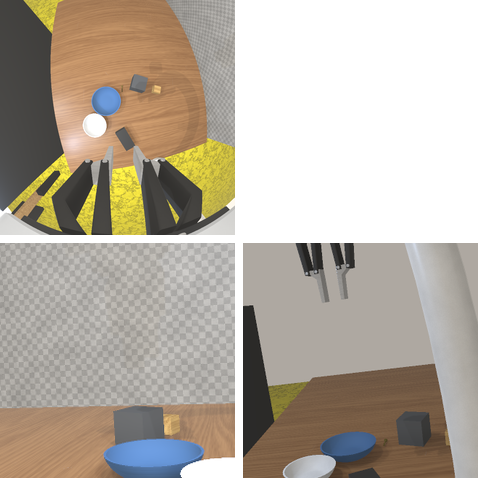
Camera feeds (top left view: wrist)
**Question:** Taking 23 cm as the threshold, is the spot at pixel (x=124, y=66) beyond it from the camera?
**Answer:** yes

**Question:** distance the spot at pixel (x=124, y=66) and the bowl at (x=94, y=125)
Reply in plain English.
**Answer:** It's about 27.1 cm.

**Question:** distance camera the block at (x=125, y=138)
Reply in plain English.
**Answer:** Somewhere near 41.2 cm.

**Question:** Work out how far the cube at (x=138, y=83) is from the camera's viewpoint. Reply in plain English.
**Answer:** Looks like 37.4 cm.

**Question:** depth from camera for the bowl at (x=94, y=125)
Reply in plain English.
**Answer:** Its depth is about 43.0 cm.

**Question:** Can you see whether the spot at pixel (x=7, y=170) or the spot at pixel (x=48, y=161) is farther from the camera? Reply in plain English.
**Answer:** The spot at pixel (x=48, y=161), by depth.

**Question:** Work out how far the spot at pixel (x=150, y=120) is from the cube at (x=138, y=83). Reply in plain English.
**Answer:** It comes to 16.0 cm.

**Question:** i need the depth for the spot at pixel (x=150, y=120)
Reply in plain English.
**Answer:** 43.9 cm, roughly.

